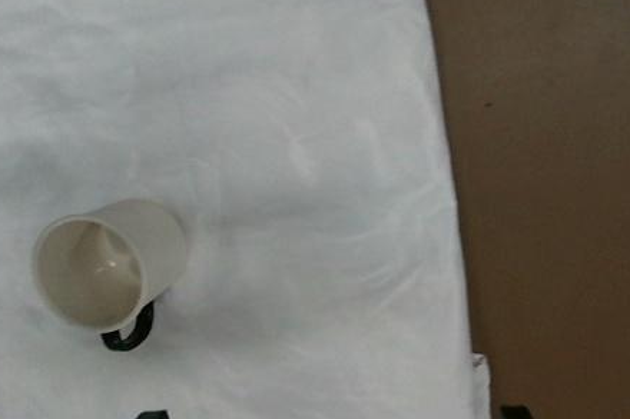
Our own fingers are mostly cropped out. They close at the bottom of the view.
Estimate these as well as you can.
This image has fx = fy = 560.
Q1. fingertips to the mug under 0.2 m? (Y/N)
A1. N

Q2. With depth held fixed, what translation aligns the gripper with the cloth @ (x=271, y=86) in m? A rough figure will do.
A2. 0.07 m to the left and 0.13 m up

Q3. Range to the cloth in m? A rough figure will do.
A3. 0.48 m

